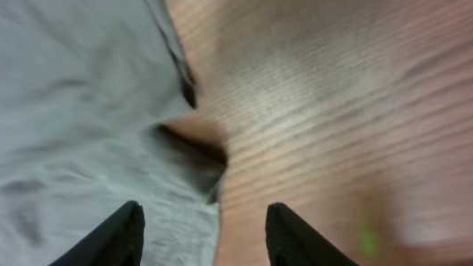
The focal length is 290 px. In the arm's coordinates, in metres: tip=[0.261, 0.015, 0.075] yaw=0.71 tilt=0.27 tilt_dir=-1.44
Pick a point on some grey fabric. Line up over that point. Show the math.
Grey fabric: at (54, 75)
Going straight down, the gripper lands at: (227, 83)
Gap right in the image ≈ -0.107 m
Gap up in the image ≈ -0.006 m, after correcting for the viewing angle (in raw pixels, the point is above the landing spot)
Image right, in the arm's axes = (cos(yaw), sin(yaw)) = (cos(0.71), sin(0.71)) = (0.758, 0.652)
Image up, in the arm's axes = (-sin(yaw), cos(yaw)) = (-0.652, 0.758)
Move = gap right × image right + gap up × image up = -0.107 × (0.758, 0.652) + (-0.006) × (-0.652, 0.758) = (-0.077, -0.074) m
Goal = tip + move = (0.261, 0.015) + (-0.077, -0.074) = (0.184, -0.059) m
Length of the move = √((-0.077)² + (-0.074)²) = 0.107 m
Lined up before the move (within 0.02 m)? 0.107 ≥ 0.02, so no
